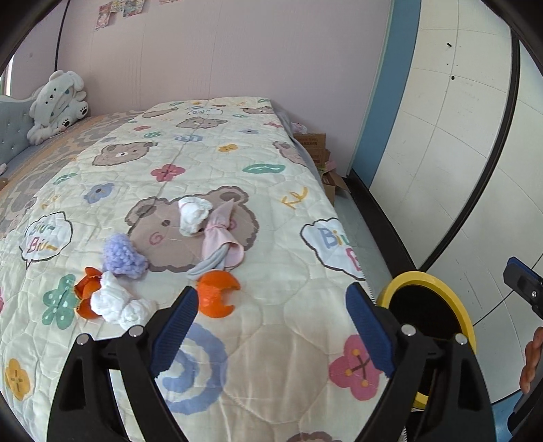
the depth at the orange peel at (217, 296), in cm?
Approx. 20.0 cm
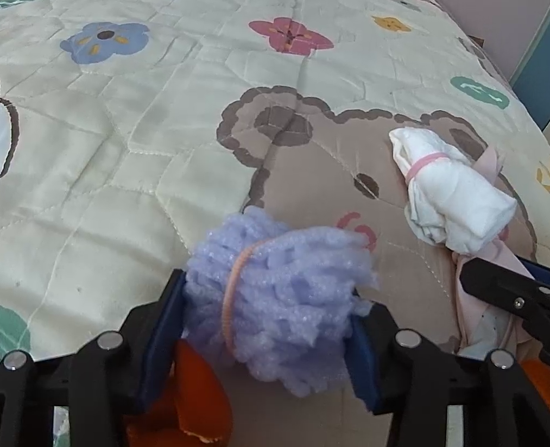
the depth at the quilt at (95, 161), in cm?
Approx. 15.3 cm
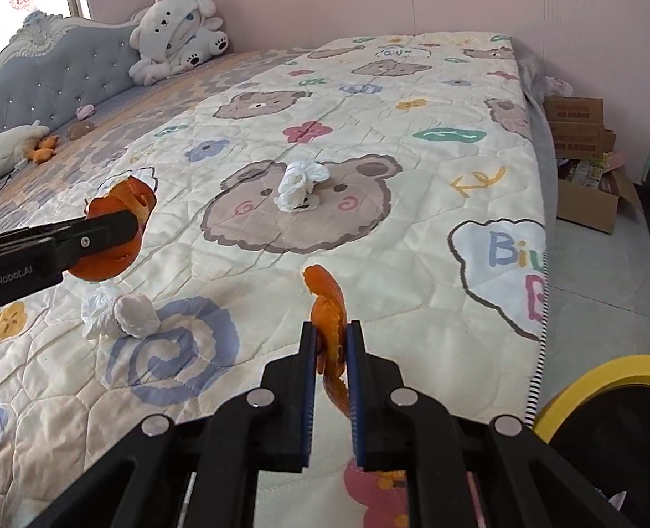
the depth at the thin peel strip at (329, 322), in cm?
Approx. 11.6 cm
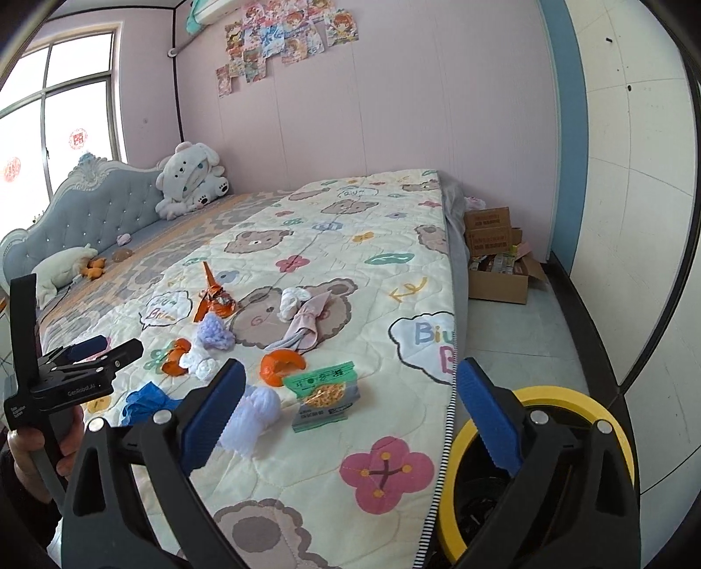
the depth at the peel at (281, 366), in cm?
Approx. 31.7 cm
